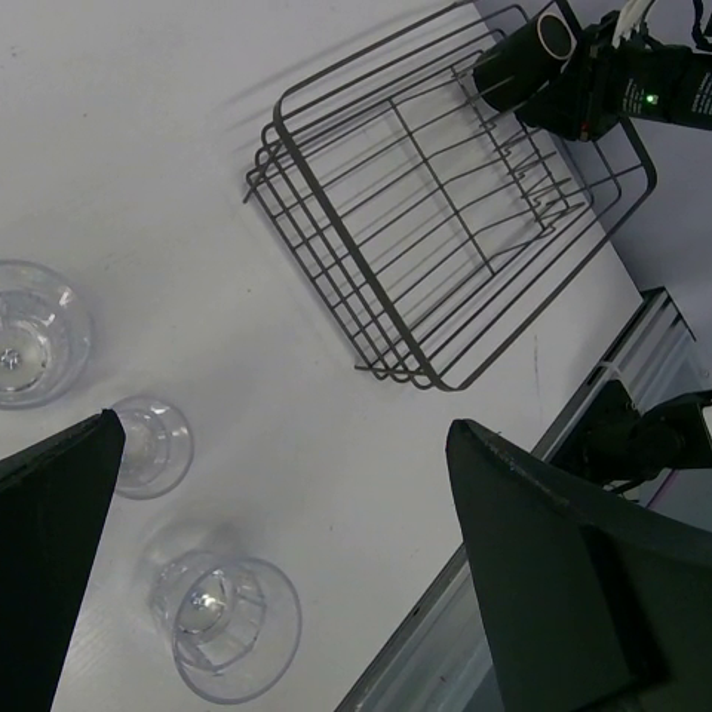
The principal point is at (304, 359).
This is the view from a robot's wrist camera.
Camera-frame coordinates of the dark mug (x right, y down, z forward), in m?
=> (0.223, -0.298, 0.569)
